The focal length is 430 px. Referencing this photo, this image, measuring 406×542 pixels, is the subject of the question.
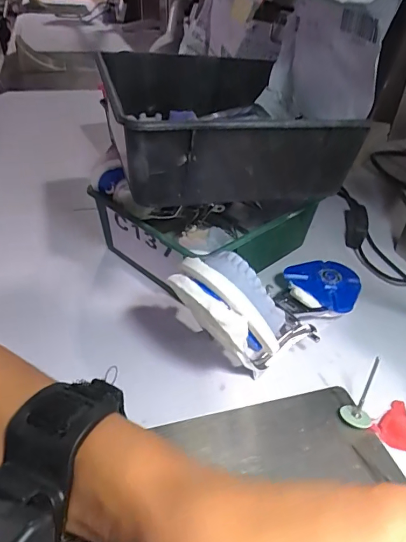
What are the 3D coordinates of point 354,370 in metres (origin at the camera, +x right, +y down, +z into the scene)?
(0.111, 0.073, 0.315)

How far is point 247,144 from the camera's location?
0.875ft

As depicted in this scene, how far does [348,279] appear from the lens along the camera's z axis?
1.178ft

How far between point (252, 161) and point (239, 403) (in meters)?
0.160

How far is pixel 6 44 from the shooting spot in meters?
1.625

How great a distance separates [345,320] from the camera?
35.7 cm

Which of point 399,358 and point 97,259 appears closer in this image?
point 399,358

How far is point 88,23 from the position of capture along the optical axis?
1601 millimetres

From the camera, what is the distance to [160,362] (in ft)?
1.053

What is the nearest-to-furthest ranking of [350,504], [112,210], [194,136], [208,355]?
[350,504], [194,136], [208,355], [112,210]

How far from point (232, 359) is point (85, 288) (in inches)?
5.68

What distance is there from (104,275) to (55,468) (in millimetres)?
234

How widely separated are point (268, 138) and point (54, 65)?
0.869m

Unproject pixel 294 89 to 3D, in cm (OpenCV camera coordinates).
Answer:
(8.1, -16.2, 38.3)

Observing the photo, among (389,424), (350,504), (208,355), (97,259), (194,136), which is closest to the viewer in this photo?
(350,504)

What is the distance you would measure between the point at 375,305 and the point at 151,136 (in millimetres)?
245

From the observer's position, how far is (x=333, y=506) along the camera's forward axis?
5.19 inches

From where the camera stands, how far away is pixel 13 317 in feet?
1.172

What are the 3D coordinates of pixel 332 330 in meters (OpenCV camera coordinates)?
(0.105, 0.048, 0.347)

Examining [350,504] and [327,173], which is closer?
[350,504]

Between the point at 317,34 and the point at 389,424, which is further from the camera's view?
the point at 317,34

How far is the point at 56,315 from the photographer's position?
0.355m
